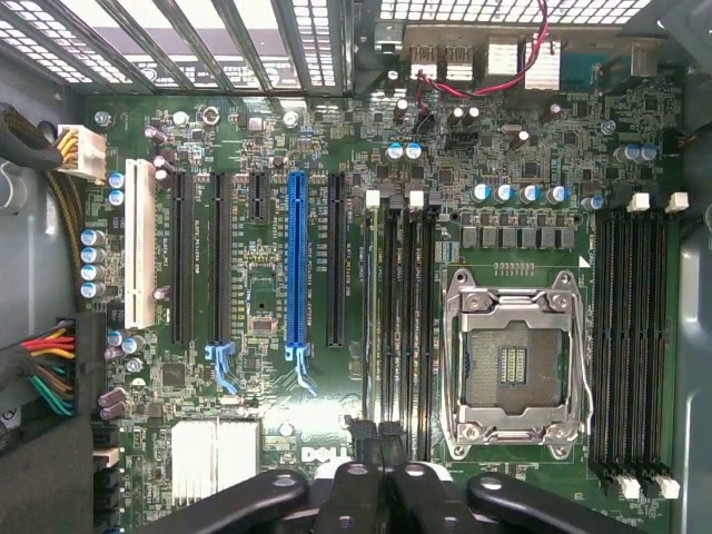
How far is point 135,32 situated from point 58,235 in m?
0.113

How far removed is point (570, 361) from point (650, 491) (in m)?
0.076

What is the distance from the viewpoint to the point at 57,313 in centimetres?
22.2

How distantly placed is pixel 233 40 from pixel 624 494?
0.284 meters

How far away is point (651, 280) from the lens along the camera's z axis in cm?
23.4

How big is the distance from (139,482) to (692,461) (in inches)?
11.70

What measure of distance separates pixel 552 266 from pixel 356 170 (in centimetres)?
11.8

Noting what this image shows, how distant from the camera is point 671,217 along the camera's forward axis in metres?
0.226

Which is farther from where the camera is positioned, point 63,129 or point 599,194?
point 599,194

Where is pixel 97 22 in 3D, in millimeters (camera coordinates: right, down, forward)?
(-99, -96, 166)

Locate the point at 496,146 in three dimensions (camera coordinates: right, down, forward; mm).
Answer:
(76, -68, 235)

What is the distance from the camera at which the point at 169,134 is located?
0.233m

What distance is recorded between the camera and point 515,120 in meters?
0.235

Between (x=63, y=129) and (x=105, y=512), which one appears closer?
(x=63, y=129)

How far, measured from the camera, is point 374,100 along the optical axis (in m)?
0.234

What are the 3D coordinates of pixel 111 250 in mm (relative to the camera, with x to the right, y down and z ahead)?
(-131, -11, 234)

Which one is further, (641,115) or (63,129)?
(641,115)

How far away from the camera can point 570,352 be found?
0.768ft

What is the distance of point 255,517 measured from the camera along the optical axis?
0.080 meters

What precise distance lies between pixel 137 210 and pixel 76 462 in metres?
0.122

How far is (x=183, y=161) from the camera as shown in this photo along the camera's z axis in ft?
0.767
